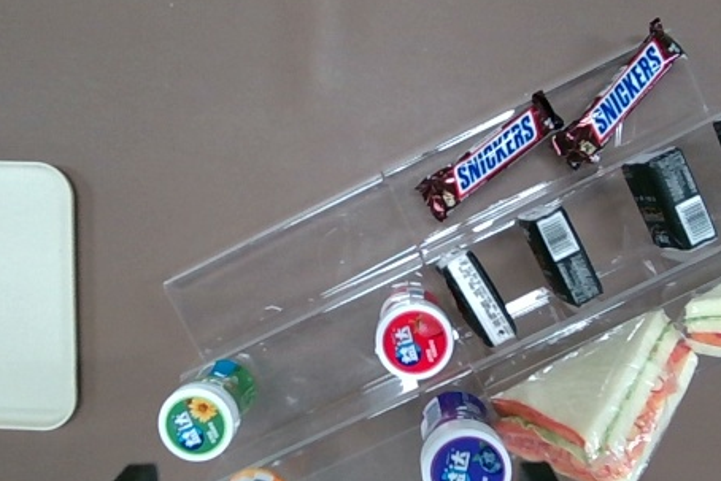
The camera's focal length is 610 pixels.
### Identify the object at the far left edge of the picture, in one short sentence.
It is a flat, pale off-white object with rounded corners.

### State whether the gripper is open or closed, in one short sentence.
The gripper is open, with its two dark fingertips apart at the bottom edge.

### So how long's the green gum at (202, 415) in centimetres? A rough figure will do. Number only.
9

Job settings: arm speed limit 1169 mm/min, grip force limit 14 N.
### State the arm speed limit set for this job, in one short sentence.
The arm speed limit is 1169 mm/min.

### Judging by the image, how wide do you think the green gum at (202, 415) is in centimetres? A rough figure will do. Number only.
5

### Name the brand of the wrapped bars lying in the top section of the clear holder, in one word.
Snickers

